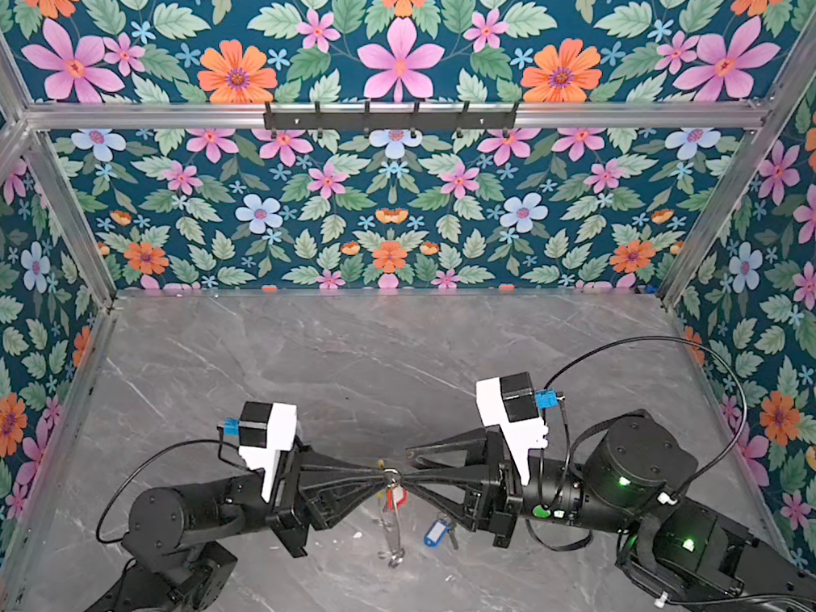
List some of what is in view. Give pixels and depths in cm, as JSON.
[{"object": "black hook rail", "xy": [416, 121], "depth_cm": 94.1}]
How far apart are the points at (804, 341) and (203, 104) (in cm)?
101.0
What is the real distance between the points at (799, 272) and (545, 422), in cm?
68.7
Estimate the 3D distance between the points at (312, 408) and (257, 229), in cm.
37.1
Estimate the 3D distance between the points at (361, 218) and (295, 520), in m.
0.736
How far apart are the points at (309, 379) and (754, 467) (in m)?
0.797
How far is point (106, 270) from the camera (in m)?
1.227
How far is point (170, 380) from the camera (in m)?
1.096
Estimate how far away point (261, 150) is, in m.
1.021
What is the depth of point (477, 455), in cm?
55.4
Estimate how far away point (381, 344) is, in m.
1.152
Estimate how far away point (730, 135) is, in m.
0.990
